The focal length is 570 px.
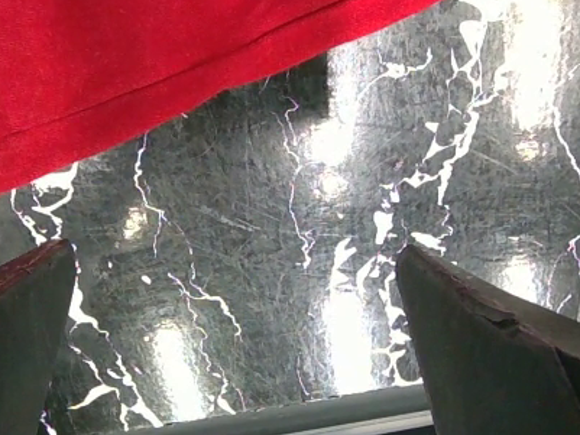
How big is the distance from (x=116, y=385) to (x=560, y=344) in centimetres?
20.2

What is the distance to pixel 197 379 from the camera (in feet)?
0.813

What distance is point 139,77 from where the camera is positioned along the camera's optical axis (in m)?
0.170

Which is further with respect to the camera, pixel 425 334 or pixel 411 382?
pixel 411 382

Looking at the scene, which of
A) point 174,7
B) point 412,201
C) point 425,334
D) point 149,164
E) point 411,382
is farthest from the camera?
point 411,382

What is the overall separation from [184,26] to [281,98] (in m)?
0.042

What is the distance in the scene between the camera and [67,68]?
0.548ft

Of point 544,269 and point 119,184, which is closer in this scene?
point 119,184

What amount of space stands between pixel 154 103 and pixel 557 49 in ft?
0.447

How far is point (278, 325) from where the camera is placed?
0.238 meters

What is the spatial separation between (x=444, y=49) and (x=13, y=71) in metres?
0.139

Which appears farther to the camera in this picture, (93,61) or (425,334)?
(93,61)

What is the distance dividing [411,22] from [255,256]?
10.1 cm

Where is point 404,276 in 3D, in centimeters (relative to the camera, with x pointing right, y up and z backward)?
(3.0, -1.6, -15.3)

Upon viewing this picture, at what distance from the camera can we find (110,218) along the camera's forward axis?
0.664ft

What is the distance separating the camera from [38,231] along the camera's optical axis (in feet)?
0.659

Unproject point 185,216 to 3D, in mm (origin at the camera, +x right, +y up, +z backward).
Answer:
(-39, 1, -206)

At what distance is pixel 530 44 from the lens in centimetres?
19.2

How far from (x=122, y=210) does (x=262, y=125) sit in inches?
2.36

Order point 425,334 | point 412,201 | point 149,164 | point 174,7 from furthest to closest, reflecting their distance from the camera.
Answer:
point 412,201
point 149,164
point 174,7
point 425,334

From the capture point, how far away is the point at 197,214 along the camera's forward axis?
0.679ft

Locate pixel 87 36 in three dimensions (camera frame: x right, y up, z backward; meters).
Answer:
(-0.061, 0.055, -0.163)

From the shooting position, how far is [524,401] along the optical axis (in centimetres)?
9.0
